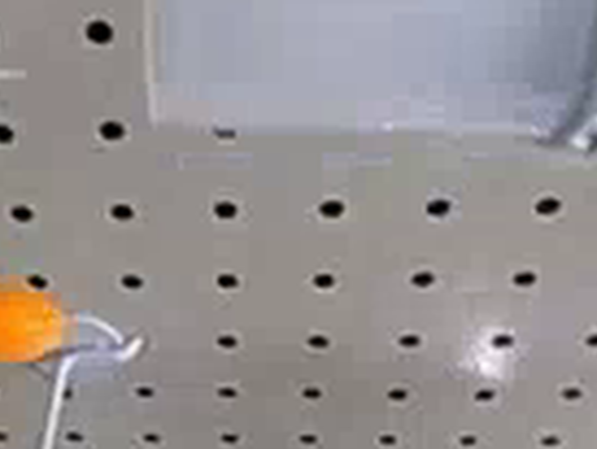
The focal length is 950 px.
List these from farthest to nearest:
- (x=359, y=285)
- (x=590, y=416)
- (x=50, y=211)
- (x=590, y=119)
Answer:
(x=590, y=416) → (x=359, y=285) → (x=50, y=211) → (x=590, y=119)

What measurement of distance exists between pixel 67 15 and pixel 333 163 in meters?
0.079

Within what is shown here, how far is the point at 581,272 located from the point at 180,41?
0.660 ft

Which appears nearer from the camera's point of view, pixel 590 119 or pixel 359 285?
pixel 590 119

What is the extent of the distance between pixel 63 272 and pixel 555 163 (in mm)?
140

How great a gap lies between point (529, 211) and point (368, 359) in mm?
75

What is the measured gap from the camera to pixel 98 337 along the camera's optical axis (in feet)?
0.978

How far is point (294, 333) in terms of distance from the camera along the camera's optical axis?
0.305 meters

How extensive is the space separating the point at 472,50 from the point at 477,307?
189 mm

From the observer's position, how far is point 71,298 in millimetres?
288

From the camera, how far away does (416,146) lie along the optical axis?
254 mm

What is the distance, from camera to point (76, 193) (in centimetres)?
25.9

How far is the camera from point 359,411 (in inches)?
13.29

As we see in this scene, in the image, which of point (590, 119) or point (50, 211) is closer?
point (590, 119)

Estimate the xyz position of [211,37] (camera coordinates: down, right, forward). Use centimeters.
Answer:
(-2.3, -1.1, 11.8)

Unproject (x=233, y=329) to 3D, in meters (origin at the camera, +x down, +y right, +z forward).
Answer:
(0.034, -0.021, 0.302)

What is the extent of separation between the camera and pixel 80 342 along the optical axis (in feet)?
0.980

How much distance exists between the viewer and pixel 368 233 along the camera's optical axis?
0.275 meters

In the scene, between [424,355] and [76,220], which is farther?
[424,355]

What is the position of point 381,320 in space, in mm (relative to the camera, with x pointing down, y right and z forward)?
(31, 25, 303)

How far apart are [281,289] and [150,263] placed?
0.133ft

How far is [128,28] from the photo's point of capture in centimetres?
22.3

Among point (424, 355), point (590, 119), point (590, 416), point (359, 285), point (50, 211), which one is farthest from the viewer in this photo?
point (590, 416)
